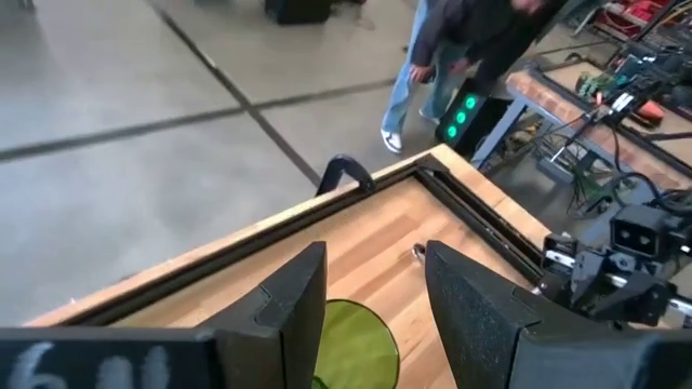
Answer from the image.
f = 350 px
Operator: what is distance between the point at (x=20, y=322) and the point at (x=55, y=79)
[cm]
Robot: Around 146.4 cm
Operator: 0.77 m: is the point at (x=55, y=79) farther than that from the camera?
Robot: Yes
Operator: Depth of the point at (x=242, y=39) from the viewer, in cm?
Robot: Around 289.6 cm
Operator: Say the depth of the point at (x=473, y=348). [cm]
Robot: Around 7.6 cm
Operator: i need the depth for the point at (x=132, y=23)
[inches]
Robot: Around 99.7 in
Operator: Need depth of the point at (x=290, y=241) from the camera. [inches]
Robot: Around 20.6 in
